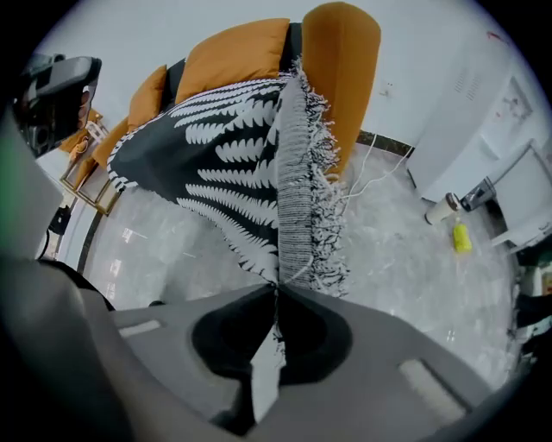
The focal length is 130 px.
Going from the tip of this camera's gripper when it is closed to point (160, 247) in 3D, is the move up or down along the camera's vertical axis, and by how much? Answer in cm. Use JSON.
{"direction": "down", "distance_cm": 8.0}

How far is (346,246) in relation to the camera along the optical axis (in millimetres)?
444

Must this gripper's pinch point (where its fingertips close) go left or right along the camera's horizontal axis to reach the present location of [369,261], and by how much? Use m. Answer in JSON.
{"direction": "right", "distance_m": 0.359}

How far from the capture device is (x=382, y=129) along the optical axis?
556 millimetres

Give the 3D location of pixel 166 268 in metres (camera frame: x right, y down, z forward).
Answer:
(-0.493, 0.219, 0.461)

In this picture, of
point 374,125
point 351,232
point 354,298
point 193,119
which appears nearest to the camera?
point 193,119

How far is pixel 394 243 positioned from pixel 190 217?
91.7cm

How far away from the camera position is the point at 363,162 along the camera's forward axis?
24.56 inches

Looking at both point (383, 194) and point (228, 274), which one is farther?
point (383, 194)

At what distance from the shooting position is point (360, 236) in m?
0.45

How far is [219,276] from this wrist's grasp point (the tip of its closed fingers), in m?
0.41

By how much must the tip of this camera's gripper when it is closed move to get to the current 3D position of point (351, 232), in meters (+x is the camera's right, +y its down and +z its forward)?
(0.305, -0.005, 0.357)

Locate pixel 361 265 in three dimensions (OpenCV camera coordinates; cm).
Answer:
(31.6, 16.5, 40.9)

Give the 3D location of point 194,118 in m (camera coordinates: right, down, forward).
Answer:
(-0.193, -0.243, 0.231)

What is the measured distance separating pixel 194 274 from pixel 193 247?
11.2 cm

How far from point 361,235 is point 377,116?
70.6cm

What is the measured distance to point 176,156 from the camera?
262 mm

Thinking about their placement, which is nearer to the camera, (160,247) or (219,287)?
(219,287)

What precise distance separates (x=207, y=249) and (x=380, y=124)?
1.14 m

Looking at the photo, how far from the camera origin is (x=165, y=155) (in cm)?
27.0

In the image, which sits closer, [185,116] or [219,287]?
[185,116]

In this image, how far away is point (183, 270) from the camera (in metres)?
0.45

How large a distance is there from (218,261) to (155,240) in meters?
0.42

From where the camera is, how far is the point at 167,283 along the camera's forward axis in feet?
1.42

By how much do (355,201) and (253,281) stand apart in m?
0.53

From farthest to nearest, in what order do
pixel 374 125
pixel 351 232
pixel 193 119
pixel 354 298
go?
pixel 374 125 → pixel 351 232 → pixel 354 298 → pixel 193 119

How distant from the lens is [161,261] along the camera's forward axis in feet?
1.57
